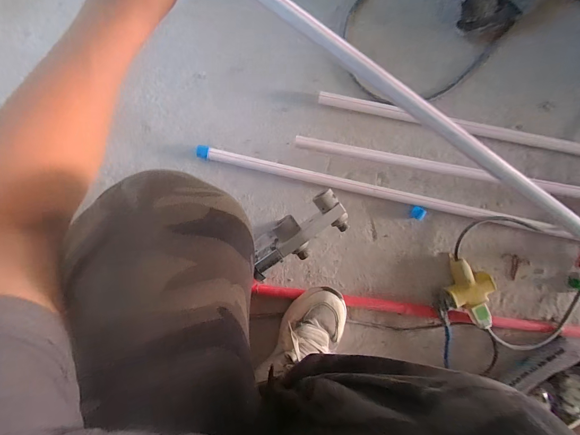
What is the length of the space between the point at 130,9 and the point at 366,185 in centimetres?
41.4

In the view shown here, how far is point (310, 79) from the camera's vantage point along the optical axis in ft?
1.733

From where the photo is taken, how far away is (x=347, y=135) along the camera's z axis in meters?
0.555

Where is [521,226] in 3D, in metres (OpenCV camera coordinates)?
(0.458, 0.018, 0.598)

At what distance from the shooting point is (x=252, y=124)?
0.543m

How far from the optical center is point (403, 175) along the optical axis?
0.572 m

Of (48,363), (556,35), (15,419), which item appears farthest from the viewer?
(556,35)

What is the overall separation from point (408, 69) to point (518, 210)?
1.121 ft

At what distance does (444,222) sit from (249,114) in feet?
1.362

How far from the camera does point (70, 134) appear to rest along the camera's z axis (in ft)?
0.888

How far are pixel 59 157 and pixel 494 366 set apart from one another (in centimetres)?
79.1

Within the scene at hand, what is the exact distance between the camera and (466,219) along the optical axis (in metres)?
0.568

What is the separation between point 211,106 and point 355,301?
0.456 m

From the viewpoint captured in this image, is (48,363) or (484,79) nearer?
(48,363)

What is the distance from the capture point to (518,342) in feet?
2.030

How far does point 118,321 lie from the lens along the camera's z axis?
19.3 cm

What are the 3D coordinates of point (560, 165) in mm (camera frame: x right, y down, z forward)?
(544, -104, 608)

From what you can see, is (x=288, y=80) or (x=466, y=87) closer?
(x=288, y=80)

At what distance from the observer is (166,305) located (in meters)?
0.190

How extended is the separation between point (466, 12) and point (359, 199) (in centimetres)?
35.2

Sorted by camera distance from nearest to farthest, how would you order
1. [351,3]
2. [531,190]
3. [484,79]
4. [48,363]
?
1. [48,363]
2. [531,190]
3. [351,3]
4. [484,79]

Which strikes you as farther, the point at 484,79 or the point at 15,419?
the point at 484,79

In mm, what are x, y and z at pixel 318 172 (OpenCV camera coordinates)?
(53, -83, 556)
